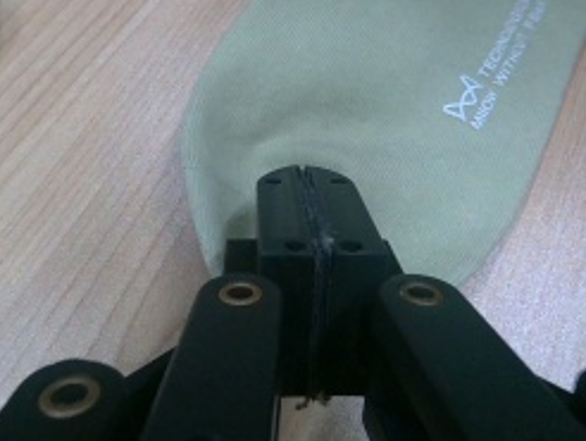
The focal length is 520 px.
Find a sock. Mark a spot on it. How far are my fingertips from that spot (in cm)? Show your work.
Where the fingertips would meet: at (296, 230), depth ≈ 11.4 cm
Sock: at (387, 70), depth ≈ 11.8 cm
Ahead = object depth − fingertip depth = 11.8 − 11.4 = 0.4 cm
Right of the fingertips ≈ 2.1 cm
Down from the fingertips ≈ -3.6 cm
Distance = √(ahead² + right² + down²) = √(0.4² + 2.1² + (-3.6)²) = 4.2 cm
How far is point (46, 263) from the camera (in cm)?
11.3
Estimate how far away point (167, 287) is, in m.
0.110
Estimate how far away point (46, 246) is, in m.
0.115
